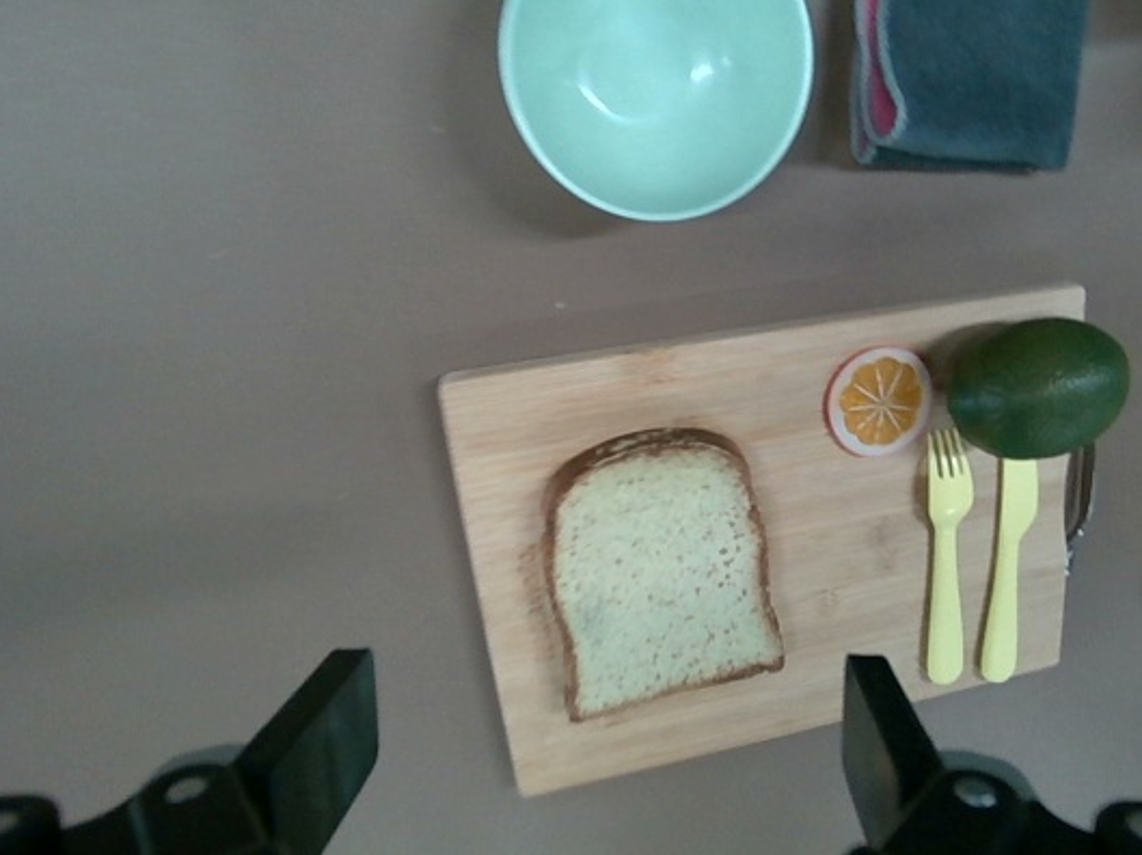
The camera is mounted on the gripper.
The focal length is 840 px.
Operator: the slice at pixel x=661, y=571, width
A) 4.3 inches B) 2.9 inches
Robot: A) 4.3 inches
Operator: I'd like the distance from the camera to the avocado at pixel x=1035, y=389.
A) 14.8 inches B) 21.5 inches
Robot: A) 14.8 inches
Operator: How far back from the lens is the slice at pixel x=661, y=571?
A) 16.3 inches B) 31.2 inches
Robot: A) 16.3 inches
